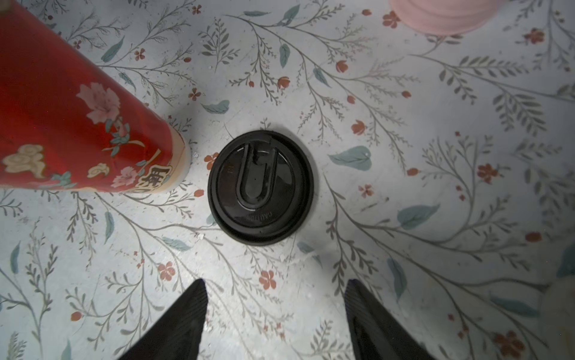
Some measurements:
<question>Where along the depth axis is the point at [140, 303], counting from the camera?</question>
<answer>approx. 17.1 centimeters</answer>
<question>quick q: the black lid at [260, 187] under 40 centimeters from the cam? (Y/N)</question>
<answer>Y</answer>
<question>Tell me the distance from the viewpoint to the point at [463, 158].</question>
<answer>approx. 15.7 centimeters</answer>
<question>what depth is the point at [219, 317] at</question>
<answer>approx. 16.1 centimeters</answer>
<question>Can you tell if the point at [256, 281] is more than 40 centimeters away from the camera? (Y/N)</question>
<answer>N</answer>
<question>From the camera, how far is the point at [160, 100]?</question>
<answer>approx. 20.4 centimeters</answer>
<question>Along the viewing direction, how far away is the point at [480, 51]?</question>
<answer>approx. 16.8 centimeters</answer>
